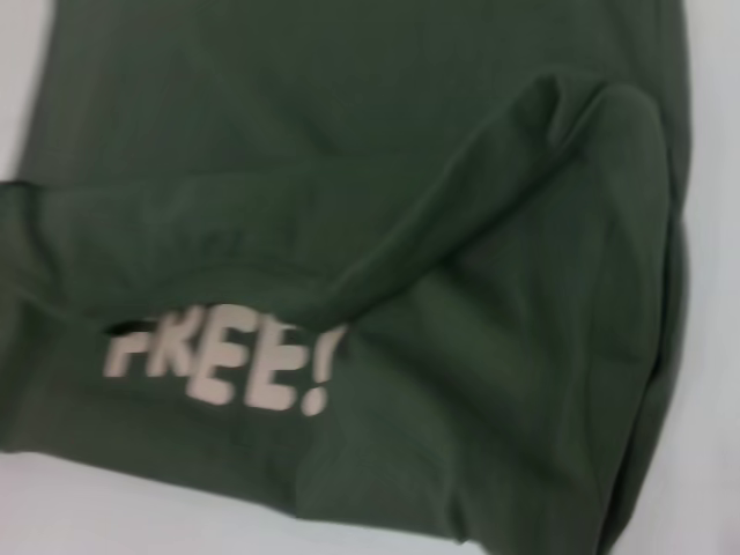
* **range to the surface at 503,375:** 11.3 in
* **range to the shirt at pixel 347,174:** 14.6 in
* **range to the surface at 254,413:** 14.4 in
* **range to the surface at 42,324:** 19.5 in
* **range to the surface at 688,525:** 9.6 in
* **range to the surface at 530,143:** 11.6 in
